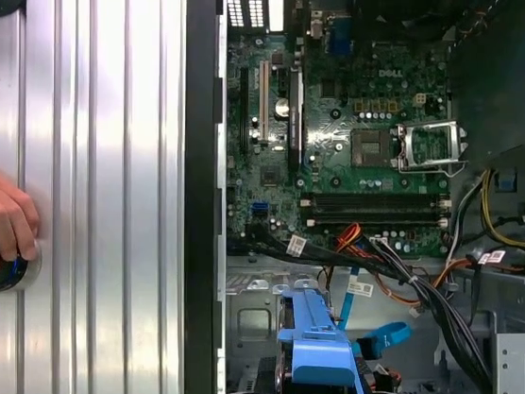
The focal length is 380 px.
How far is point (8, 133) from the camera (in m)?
0.420
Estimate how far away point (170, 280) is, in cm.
42.4
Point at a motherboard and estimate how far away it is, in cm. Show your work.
Location: (320, 109)
Endpoints: (338, 234), (339, 19)
Size in pixels = √((339 - 338)² + (234 - 19)²) = 215 px
True size ≈ 22.1 cm
Depth = focal length · true size / size in pixels = 380 · 22.1 / 215 = 39.1 cm
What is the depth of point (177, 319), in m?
0.423
